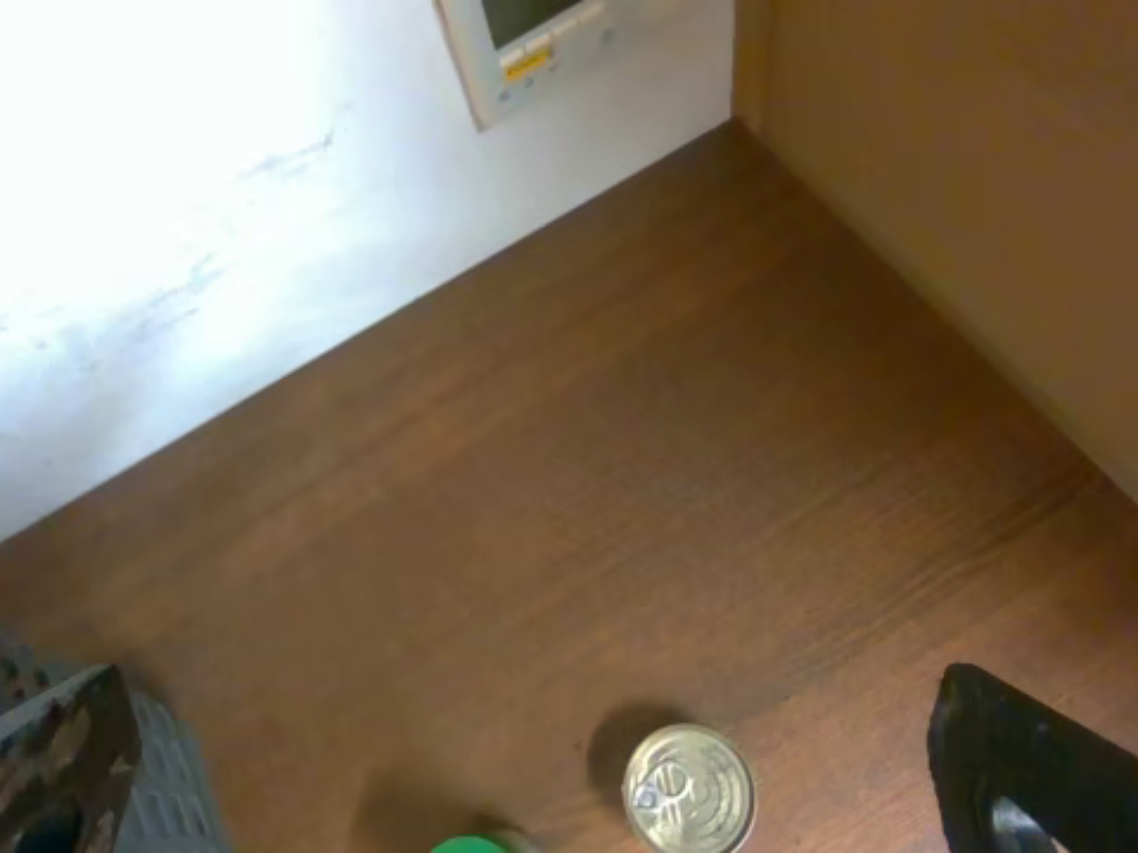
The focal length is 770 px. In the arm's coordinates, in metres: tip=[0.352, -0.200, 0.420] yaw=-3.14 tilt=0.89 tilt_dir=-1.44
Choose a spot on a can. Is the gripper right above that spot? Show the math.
Can: at (691, 785)
Spot straight below the gripper: (651, 778)
Error right in the picture ≈ 0.023 m
Error up in the picture ≈ -0.003 m
Picture right, in the arm's axes = (cos(yaw), sin(yaw)) = (cos(-3.14), sin(-3.14)) = (-1.000, -0.002)
Picture up, in the arm's axes = (-sin(yaw), cos(yaw)) = (0.002, -1.000)
Move = error right × picture right + error up × picture up = 0.023 × (-1.000, -0.002) + (-0.003) × (0.002, -1.000) = (-0.023, 0.003) m
Target = tip + move = (0.352, -0.200) + (-0.023, 0.003) = (0.329, -0.197) m
Distance to move = √((-0.023)² + 0.003²) = 0.023 m
Lined up (within 0.02 m)? 0.023 ≥ 0.02, so no
